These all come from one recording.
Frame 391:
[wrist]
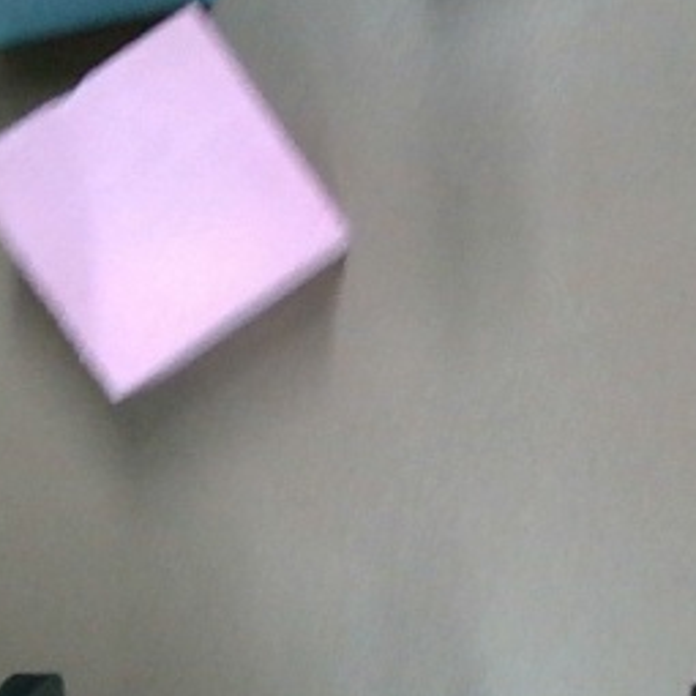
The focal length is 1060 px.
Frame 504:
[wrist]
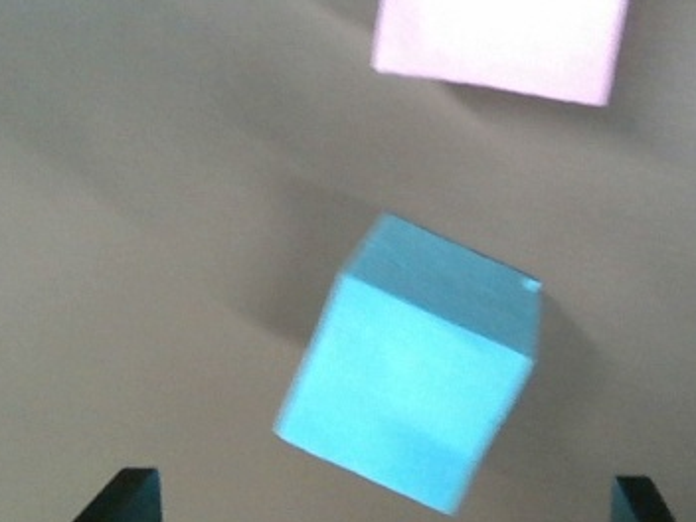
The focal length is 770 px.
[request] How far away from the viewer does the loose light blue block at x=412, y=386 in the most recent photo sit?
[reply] About 22.2 cm from the camera.
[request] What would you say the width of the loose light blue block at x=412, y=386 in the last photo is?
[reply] About 6.0 cm, judging by the image.
